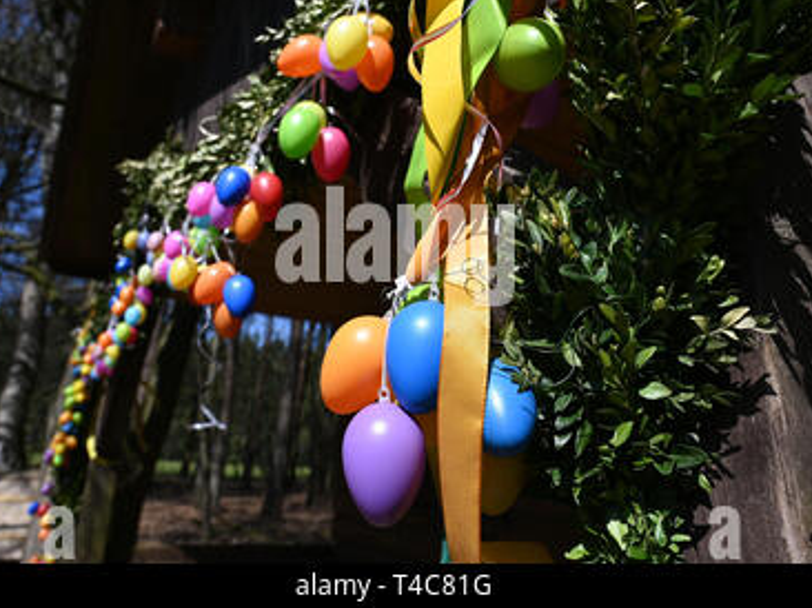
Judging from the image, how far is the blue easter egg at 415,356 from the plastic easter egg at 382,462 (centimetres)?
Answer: 5.7 cm
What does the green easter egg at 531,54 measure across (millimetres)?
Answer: 43 mm
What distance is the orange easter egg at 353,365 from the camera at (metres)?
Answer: 0.460 m
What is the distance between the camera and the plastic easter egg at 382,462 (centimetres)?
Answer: 41.8 cm
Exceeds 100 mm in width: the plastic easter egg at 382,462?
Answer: no
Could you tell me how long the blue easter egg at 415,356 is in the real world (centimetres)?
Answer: 5.7 cm
